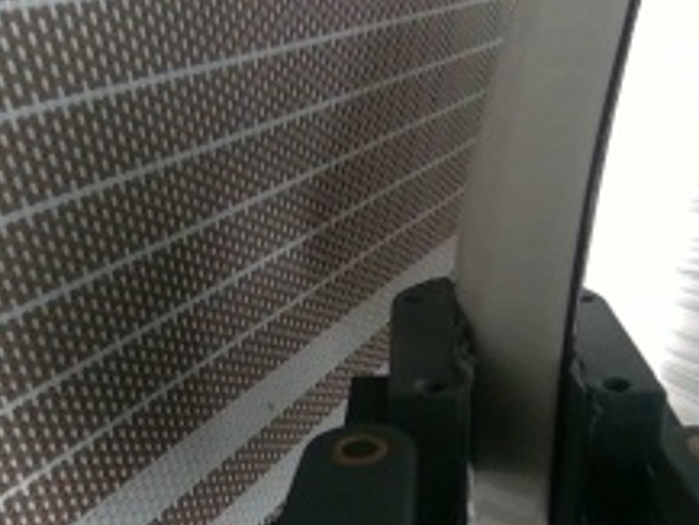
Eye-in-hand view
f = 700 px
Between the spot at (x=101, y=230) and the spot at (x=600, y=504), the lens is nearest to the spot at (x=600, y=504).
Of the spot at (x=239, y=204) and the spot at (x=562, y=378), the more remote from the camera is the spot at (x=239, y=204).
The image puts the spot at (x=610, y=446) at a depth of 0.074m.
The distance separating the spot at (x=46, y=194) and the spot at (x=101, y=230) is roughly 0.010m.
The distance between the camera and the spot at (x=442, y=156) comes out to 0.193m.
From the spot at (x=610, y=446) to the spot at (x=239, y=204) it is 0.082m.
The real-world distance between the spot at (x=442, y=156) and the spot at (x=562, y=378) is approximately 0.119m.
